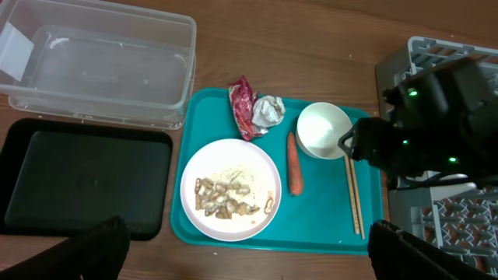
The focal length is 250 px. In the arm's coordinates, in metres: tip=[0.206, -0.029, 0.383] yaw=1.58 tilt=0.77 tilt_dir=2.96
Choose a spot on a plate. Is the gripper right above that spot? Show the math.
Plate: at (227, 152)
Spot straight below the gripper: (210, 220)
Gap right in the image ≈ 0.027 m
Gap up in the image ≈ 0.126 m
Image right, in the arm's axes = (cos(yaw), sin(yaw)) = (cos(1.58), sin(1.58)) = (-0.009, 1.000)
Image up, in the arm's axes = (-sin(yaw), cos(yaw)) = (-1.000, -0.009)
Move = gap right × image right + gap up × image up = 0.027 × (-0.009, 1.000) + 0.126 × (-1.000, -0.009) = (-0.126, 0.026) m
Goal = tip + move = (0.206, -0.029) + (-0.126, 0.026) = (0.080, -0.003) m
Distance to move = √((-0.126)² + 0.026²) = 0.129 m
Lined up (within 0.02 m)? 0.129 ≥ 0.02, so no
